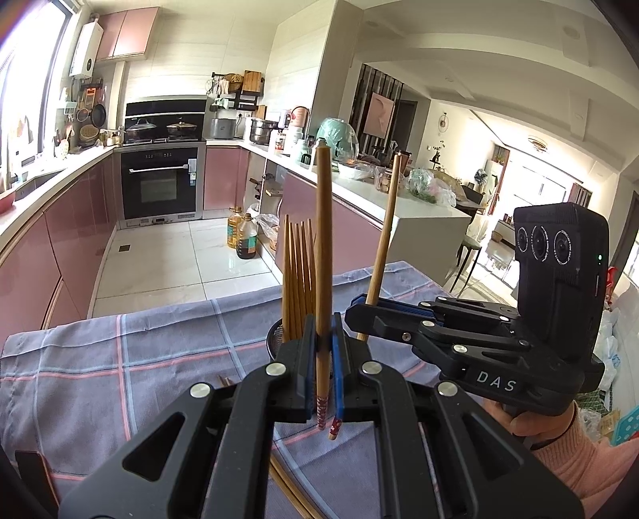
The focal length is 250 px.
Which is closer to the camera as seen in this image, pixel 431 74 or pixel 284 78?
pixel 284 78

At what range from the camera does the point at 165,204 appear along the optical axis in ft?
6.344

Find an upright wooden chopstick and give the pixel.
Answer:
[322, 240]

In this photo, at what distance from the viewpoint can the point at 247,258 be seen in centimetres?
183.4

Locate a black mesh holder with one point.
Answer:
(274, 339)

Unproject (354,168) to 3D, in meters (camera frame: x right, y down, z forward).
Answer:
(0.153, -0.412, 1.077)

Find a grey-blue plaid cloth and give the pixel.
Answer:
(120, 359)

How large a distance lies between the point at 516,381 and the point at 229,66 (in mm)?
3027

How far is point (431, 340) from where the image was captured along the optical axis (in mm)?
112

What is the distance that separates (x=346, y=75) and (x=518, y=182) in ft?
18.985

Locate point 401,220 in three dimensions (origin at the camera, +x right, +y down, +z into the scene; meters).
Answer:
(0.250, -0.117, 0.737)

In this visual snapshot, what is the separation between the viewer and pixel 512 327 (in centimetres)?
12.2

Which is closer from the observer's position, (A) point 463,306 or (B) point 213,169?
(A) point 463,306

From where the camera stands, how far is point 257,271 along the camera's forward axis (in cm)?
172.3

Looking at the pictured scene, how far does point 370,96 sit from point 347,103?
1.427 ft

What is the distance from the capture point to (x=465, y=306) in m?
0.157

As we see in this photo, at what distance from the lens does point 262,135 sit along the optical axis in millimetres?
1862

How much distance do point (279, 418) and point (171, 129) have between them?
247.0 centimetres

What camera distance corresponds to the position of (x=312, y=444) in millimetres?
218

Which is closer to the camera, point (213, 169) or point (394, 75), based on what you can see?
point (213, 169)
